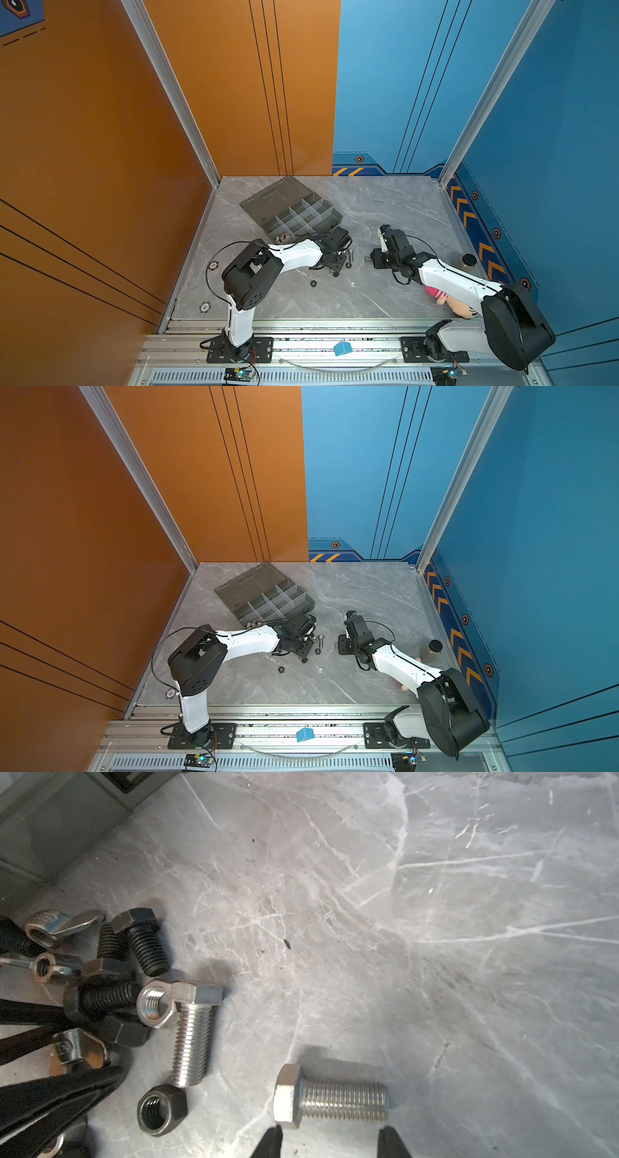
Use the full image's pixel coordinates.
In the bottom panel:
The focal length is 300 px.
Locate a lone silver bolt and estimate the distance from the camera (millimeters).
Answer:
(331,1099), 126 millimeters

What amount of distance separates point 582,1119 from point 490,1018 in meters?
0.051

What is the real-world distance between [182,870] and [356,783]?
4.57 inches

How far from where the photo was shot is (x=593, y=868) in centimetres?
12.9

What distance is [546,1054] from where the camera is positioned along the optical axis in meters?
0.121

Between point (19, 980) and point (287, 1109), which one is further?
point (19, 980)

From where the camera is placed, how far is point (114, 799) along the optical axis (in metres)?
0.194

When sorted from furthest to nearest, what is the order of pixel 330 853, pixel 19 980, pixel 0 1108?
pixel 19 980, pixel 330 853, pixel 0 1108

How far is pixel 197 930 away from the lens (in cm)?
18.1

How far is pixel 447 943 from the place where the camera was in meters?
0.141

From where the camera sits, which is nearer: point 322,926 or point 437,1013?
point 437,1013

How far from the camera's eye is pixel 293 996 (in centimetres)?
15.7

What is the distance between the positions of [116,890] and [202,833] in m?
0.067

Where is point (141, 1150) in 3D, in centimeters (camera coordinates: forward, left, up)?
(16.6, 9.0, -9.6)

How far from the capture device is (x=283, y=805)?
0.181 metres

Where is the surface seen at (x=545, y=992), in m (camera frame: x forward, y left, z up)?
(0.126, -0.106, -0.012)

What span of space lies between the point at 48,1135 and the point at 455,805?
0.828 ft

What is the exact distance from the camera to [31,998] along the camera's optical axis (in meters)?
0.207
